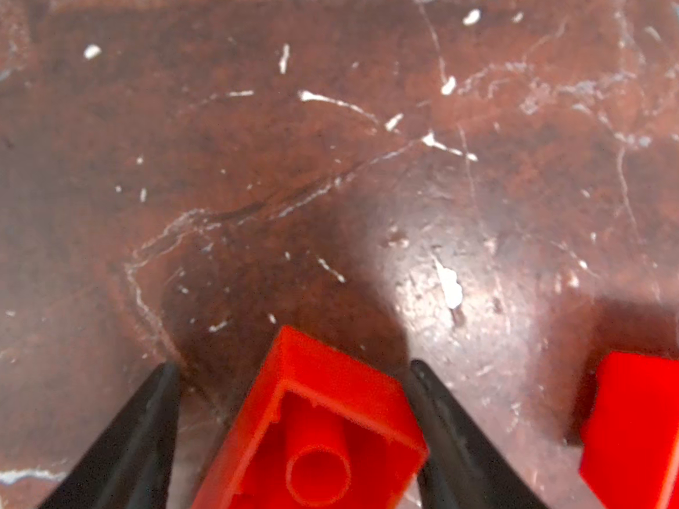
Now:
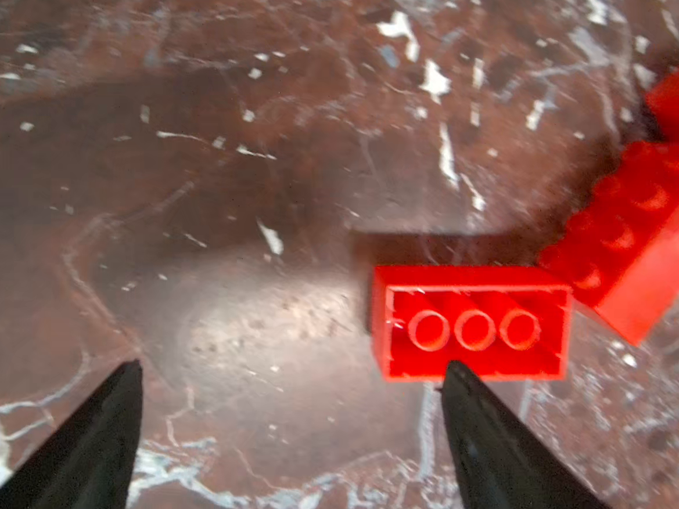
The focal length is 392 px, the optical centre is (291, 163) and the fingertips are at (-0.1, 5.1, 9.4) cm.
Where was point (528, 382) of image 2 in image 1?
out of view
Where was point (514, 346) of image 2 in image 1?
out of view
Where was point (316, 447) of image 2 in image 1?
out of view
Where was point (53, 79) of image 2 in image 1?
out of view
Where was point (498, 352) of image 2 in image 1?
out of view
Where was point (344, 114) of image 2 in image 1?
[600, 104]
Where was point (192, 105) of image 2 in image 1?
[362, 56]
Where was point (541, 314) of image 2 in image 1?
out of view
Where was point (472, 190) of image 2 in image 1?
out of view
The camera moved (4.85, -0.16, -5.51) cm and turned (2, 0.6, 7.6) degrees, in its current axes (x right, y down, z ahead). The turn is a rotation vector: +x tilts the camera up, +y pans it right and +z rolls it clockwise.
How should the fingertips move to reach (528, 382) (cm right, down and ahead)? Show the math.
Match in image 1: out of view, so can't triangulate
Depth ≈ 16.1 cm
Right of the camera ≈ 9.8 cm
Down from the camera ≈ 8.5 cm
Offset = (right, down, depth) − fingertips = (9.8, 8.5, 16.1) − (-0.1, 5.1, 9.4) = (9.9, 3.4, 6.7) cm
Between the fingers? no
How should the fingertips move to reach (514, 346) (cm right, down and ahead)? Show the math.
Match in image 1: out of view, so can't triangulate
Depth ≈ 13.5 cm
Right of the camera ≈ 7.7 cm
Down from the camera ≈ 5.9 cm
Offset = (right, down, depth) − fingertips = (7.7, 5.9, 13.5) − (-0.1, 5.1, 9.4) = (7.8, 0.8, 4.1) cm
Between the fingers? no
